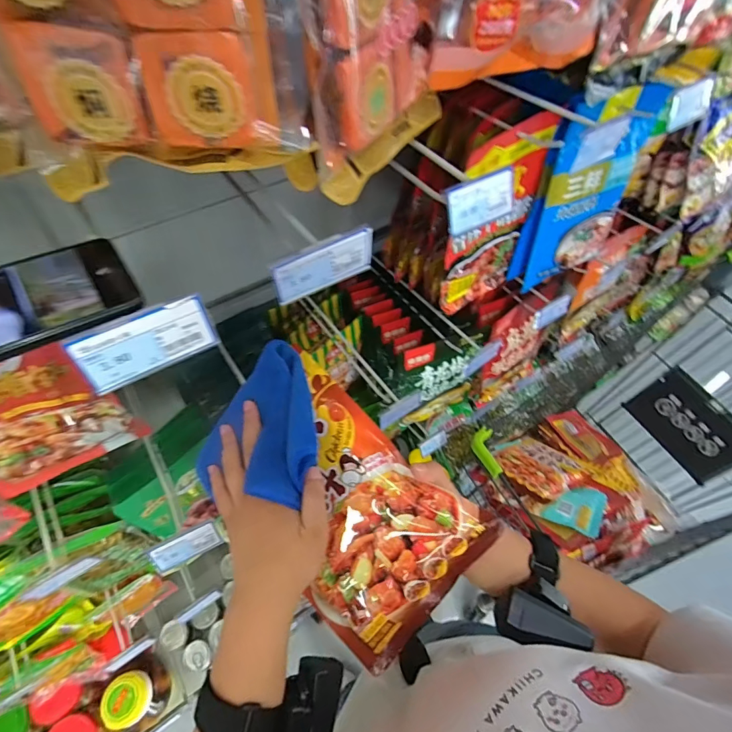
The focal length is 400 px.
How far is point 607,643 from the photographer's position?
1.124 feet

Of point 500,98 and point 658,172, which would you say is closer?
point 500,98

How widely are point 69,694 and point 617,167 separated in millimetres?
1468

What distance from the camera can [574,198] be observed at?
0.590 metres

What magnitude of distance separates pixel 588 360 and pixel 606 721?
1.547 m

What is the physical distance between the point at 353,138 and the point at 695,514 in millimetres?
1177

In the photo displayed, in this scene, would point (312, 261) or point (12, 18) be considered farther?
point (312, 261)

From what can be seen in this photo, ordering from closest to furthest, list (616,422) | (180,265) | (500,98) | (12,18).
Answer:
(12,18), (500,98), (180,265), (616,422)

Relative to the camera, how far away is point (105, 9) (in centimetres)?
19.3

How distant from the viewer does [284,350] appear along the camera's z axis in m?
0.369

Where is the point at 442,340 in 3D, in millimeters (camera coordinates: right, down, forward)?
(144, -48, 765)

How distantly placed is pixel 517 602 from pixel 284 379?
26.2cm

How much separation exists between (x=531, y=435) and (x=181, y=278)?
0.872 meters

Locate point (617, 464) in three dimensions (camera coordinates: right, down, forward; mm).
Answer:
(676, 266, 1085)

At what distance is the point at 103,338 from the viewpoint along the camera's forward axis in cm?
24.2

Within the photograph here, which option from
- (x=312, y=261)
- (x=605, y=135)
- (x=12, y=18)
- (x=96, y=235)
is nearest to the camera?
(x=12, y=18)

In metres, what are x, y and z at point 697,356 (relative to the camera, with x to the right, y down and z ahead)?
(0.810, -0.022, 0.986)

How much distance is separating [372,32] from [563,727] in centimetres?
40.3

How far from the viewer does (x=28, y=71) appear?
211 mm

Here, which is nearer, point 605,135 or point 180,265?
point 605,135

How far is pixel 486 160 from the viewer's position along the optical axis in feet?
1.545

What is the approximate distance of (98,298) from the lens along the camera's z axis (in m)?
0.247

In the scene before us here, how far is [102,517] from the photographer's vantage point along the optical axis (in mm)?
624
